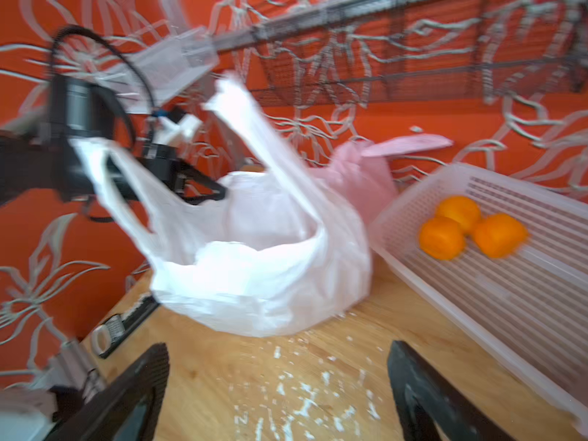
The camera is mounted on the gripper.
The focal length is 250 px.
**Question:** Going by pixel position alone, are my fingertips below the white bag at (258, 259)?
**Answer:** yes

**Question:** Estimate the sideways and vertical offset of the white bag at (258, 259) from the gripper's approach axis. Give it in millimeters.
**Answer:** left 23; down 59

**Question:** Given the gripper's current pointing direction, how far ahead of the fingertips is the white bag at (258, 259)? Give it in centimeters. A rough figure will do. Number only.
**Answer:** 14

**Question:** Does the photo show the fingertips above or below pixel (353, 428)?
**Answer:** above

